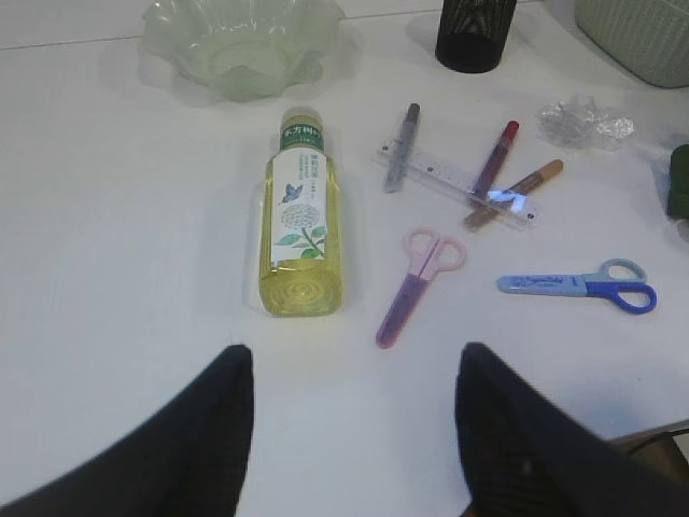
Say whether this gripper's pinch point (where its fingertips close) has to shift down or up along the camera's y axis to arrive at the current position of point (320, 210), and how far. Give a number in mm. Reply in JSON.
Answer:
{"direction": "up", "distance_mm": 58}

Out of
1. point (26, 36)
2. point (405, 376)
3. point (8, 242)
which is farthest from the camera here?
point (26, 36)

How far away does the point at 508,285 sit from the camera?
0.424 m

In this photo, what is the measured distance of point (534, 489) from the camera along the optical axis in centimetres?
7.6

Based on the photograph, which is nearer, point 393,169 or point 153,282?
point 153,282

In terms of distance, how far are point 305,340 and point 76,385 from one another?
161mm

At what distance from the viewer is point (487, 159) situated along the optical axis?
52.9cm

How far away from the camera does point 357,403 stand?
367 millimetres

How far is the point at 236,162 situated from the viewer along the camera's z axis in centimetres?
52.1

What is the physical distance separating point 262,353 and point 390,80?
1.205ft

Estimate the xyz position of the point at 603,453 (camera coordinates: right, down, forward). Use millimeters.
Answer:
(37, 30, 76)

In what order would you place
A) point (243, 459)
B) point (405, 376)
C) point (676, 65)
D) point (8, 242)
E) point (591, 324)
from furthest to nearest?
point (676, 65) > point (8, 242) > point (591, 324) > point (405, 376) > point (243, 459)

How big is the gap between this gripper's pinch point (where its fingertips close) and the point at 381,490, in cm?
24.5

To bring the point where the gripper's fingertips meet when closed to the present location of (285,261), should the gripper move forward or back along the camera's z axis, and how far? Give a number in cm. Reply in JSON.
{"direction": "forward", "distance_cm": 24.7}

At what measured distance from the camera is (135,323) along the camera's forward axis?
40.5 cm

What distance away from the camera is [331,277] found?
14.63 inches

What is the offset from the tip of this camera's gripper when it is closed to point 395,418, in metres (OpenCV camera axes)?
(0.032, 0.085, 0.241)

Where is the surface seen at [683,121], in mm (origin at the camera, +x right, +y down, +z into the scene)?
(365, -129, 576)

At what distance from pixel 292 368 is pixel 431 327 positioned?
0.360 ft

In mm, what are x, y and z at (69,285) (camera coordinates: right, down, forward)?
(-220, 36, 426)

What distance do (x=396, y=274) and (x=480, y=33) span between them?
32.2 cm

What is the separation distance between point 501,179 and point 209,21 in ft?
1.273

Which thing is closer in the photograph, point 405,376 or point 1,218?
point 405,376

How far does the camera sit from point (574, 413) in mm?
366

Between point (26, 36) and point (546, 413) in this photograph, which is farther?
point (26, 36)

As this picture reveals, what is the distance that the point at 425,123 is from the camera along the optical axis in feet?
1.850
